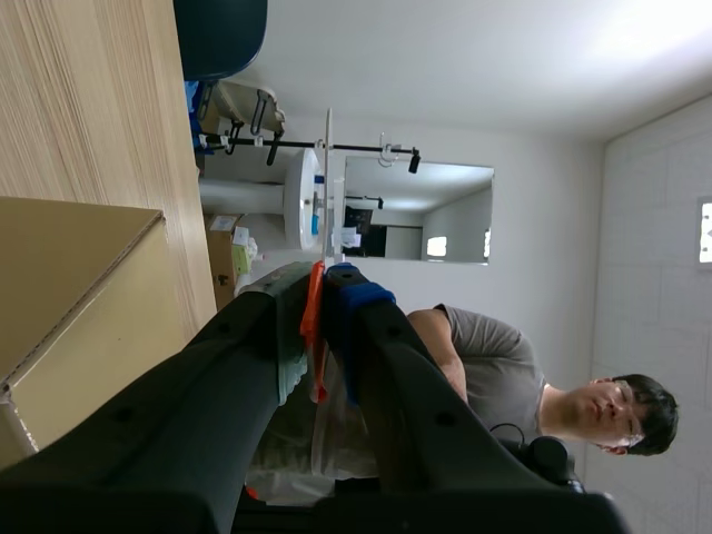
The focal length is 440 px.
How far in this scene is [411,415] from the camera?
0.220 ft

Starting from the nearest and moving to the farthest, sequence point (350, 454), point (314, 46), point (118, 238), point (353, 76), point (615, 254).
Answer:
point (118, 238)
point (350, 454)
point (314, 46)
point (353, 76)
point (615, 254)

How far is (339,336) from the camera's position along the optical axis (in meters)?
0.106

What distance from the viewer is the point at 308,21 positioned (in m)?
1.559

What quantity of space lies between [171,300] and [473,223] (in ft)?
8.450

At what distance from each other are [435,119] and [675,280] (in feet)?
4.603

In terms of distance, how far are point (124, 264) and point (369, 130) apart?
2464mm

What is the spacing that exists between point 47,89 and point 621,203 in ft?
8.596

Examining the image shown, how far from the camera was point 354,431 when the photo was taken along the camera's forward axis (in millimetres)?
956

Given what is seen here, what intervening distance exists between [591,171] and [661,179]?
0.457 meters

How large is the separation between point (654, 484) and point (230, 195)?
2517 millimetres

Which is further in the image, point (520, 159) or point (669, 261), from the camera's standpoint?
point (520, 159)

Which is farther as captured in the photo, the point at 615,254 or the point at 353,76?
the point at 615,254

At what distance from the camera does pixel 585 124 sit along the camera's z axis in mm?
2257

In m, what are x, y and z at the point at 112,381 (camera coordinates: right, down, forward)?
(-0.091, 0.043, 0.157)

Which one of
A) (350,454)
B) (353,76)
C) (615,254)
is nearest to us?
(350,454)

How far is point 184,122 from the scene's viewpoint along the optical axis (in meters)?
0.479

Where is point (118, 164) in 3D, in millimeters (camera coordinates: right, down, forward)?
(-197, -81, 348)

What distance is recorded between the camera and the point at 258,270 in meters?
2.424

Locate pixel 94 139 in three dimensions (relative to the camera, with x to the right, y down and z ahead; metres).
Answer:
(-0.195, -0.090, 0.311)

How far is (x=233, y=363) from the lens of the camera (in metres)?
0.081

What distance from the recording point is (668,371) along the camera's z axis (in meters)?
1.970

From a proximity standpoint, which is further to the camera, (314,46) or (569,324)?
(569,324)
